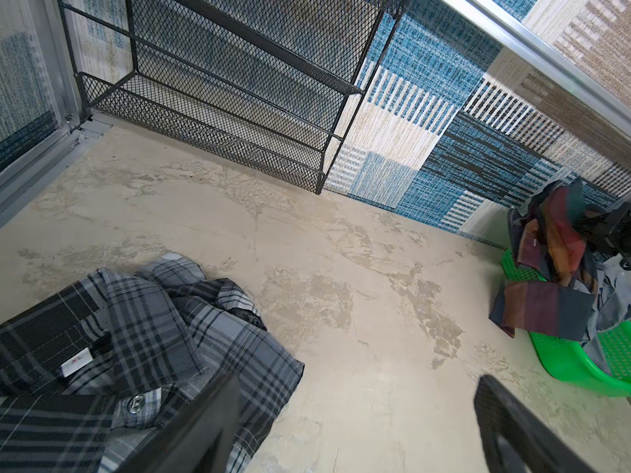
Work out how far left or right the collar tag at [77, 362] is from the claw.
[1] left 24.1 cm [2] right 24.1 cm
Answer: 1
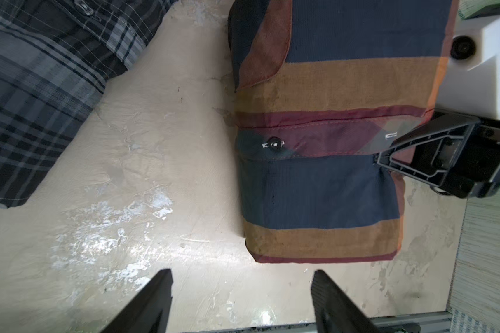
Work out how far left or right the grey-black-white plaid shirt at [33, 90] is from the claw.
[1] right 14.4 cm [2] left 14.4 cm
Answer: 2
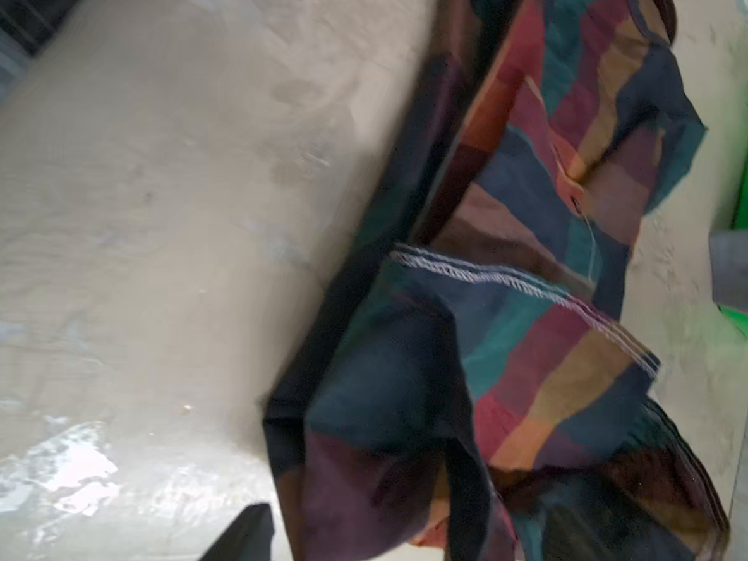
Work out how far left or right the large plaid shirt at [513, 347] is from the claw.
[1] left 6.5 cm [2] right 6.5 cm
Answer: 2
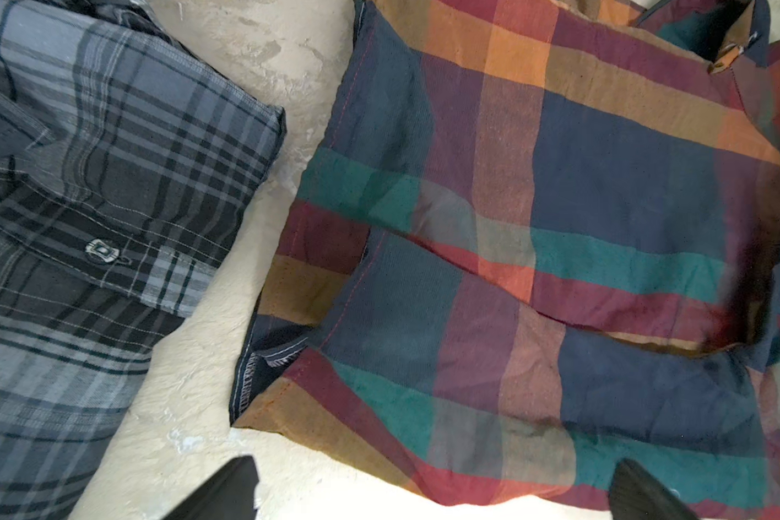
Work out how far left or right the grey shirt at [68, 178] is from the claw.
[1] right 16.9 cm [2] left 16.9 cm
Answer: 2
